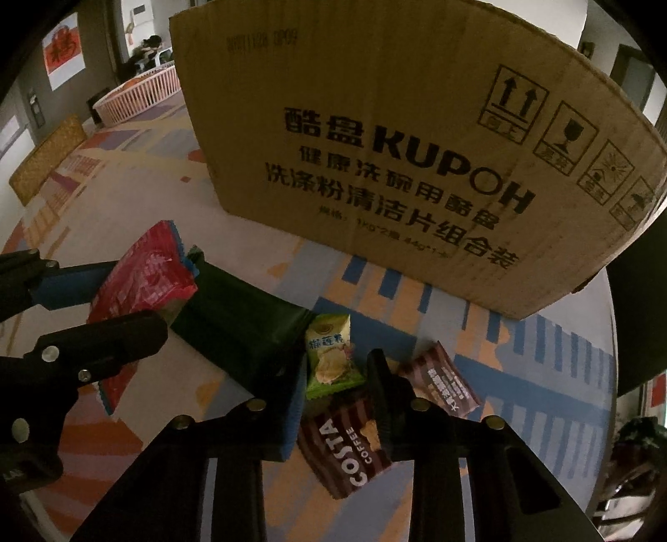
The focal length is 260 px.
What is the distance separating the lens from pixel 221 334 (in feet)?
0.410

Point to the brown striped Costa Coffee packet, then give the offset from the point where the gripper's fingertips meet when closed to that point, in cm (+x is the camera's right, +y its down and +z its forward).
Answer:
(354,446), offset (0.7, 3.9, -2.5)

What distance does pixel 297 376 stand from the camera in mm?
95

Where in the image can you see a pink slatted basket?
(141, 91)

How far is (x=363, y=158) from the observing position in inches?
3.69

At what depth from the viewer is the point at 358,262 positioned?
0.161 metres

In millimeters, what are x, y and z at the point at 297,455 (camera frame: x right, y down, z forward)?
(-20, 84, 107)

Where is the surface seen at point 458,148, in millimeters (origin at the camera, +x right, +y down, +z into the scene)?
(42, -47, 72)

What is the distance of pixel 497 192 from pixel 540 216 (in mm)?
22

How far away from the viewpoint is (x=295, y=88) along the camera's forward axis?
2.91 inches

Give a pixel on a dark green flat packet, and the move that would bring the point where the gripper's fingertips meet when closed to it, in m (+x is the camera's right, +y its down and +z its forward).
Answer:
[241,325], offset (-0.051, -0.016, -0.003)

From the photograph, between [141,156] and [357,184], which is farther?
[141,156]

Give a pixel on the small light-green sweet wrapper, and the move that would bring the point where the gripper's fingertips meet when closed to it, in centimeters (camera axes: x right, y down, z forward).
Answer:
[331,358], offset (-0.4, -0.3, -1.3)

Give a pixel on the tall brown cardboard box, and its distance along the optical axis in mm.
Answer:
(396, 137), 79 mm

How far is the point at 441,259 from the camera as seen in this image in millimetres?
129

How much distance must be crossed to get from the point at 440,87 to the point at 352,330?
4.81 inches

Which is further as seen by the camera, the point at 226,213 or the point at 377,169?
the point at 226,213

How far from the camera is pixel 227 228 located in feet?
0.560

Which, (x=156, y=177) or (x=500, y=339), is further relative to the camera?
(x=156, y=177)

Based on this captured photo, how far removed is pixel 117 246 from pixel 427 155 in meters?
0.238

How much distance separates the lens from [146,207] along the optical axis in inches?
7.17

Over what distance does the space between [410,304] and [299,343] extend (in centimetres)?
7.0
